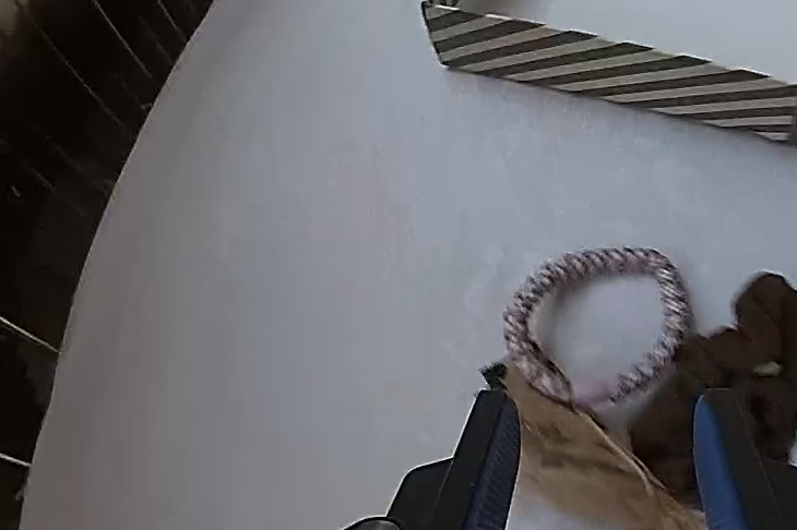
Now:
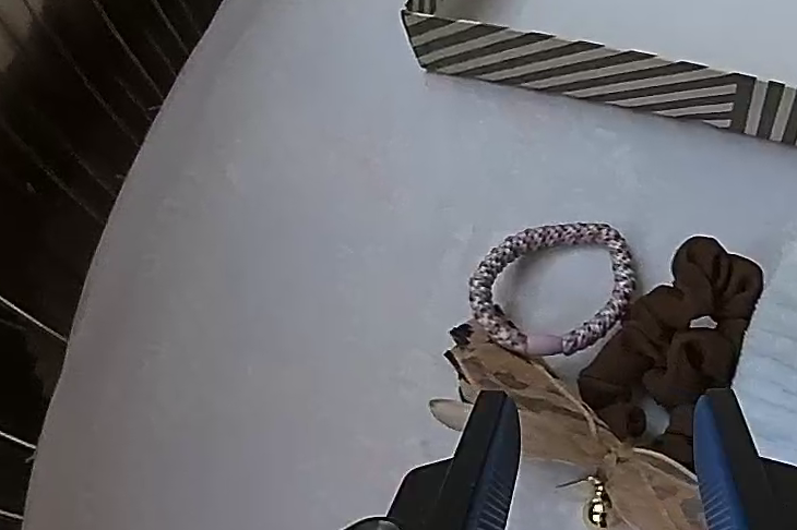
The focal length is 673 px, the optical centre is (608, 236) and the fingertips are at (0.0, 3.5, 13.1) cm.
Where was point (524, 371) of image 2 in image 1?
[569, 423]
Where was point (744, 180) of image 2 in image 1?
out of view
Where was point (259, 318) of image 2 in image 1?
[265, 347]
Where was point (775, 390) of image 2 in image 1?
out of view
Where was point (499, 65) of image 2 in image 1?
[530, 65]
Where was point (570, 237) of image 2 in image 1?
[614, 264]
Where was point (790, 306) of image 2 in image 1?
out of view
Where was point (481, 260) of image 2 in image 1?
[516, 291]
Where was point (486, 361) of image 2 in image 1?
[528, 412]
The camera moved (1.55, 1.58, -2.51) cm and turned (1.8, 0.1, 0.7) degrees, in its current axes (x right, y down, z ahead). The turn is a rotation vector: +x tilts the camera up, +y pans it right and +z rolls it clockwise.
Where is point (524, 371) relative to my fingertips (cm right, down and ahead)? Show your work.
Same point in image 1: (569, 423)
Lens distortion: small
Corrected for the turn = (569, 423) rotated by (-1.8, -0.1, -0.7) degrees = (570, 446)
Disparity in y = 446 - 371 = 75 px
Pixels from centre = 446 - 236 = 210 px
Depth = (focal length * move down - pixels from centre * move ahead) / disparity = (673 * 1.58 - 210 * (-2.51)) / 75 = (1063.34 - (-527.1)) / 75 = 1590.44 / 75 = 21.2 cm
Right of the camera = (x - centre x) * depth / focal length = (524 - 608) * 21.2 / 673 = -2.6 cm
Down from the camera = (y - centre y) * depth / focal length = (371 - 236) * 21.2 / 673 = 4.3 cm
From the fingertips = (right, down, depth) - fingertips = (-2.6, 4.3, 21.2) - (0.0, 3.5, 13.1) = (-2.6, 0.8, 8.1) cm
If I closed now, would that point be between the fingertips? no
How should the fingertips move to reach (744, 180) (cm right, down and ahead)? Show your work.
Same point in image 1: out of view, so can't triangulate
Depth ≈ 26.3 cm
Right of the camera = (x - centre x) * depth / focal length = (744 - 608) * 26.3 / 673 = 5.3 cm
Down from the camera = (y - centre y) * depth / focal length = (180 - 236) * 26.3 / 673 = -2.2 cm
From the fingertips = (right, down, depth) - fingertips = (5.3, -2.2, 26.3) - (0.0, 3.5, 13.1) = (5.3, -5.7, 13.2) cm
If I closed now, would that point be between the fingertips? no
